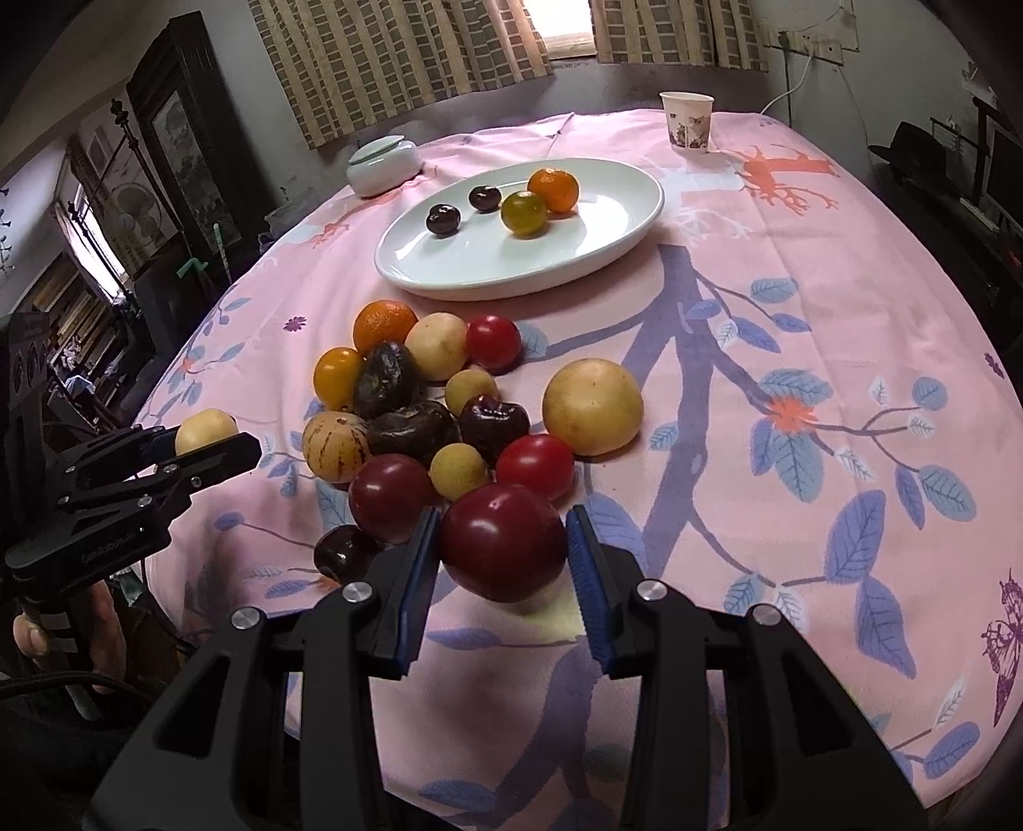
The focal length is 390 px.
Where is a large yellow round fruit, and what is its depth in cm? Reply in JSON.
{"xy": [591, 399], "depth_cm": 16.3}
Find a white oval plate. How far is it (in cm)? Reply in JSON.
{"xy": [477, 264], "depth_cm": 30.4}
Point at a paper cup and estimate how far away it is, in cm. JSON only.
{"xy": [687, 110], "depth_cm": 33.8}
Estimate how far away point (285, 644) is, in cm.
6.0
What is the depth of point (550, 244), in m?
0.29
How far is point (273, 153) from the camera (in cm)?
119.6
